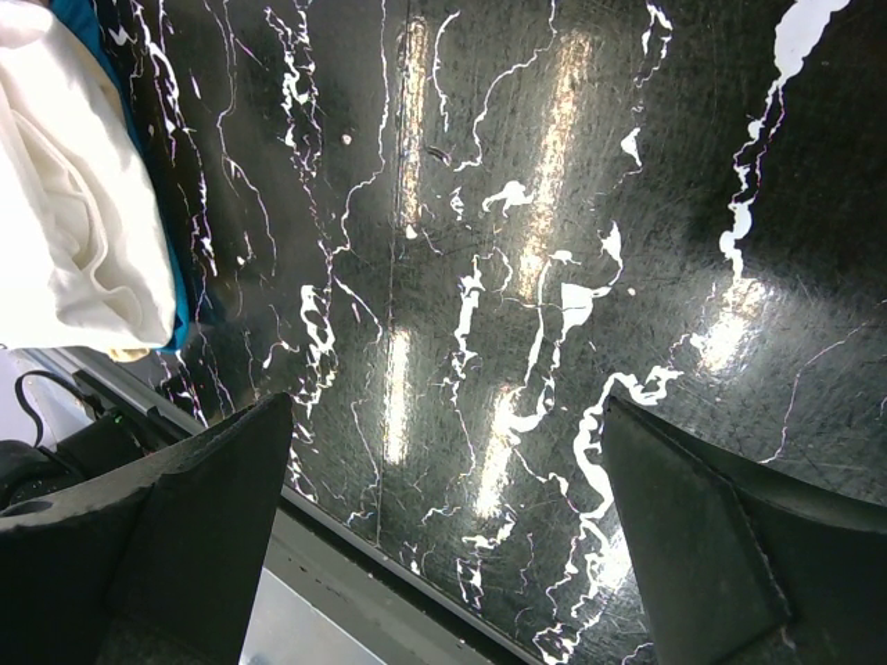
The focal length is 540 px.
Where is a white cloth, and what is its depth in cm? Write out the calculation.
Pixel: (85, 259)
Endpoints: (88, 63), (88, 345)
Apparent size = 345 − 63 = 282 px
Physical size ≈ 15.7 cm
Depth = focal length × physical size / apparent size = 540 × 15.7 / 282 = 30.1 cm
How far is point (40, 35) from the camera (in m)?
0.25
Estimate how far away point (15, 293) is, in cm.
29.6
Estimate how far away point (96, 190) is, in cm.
30.8
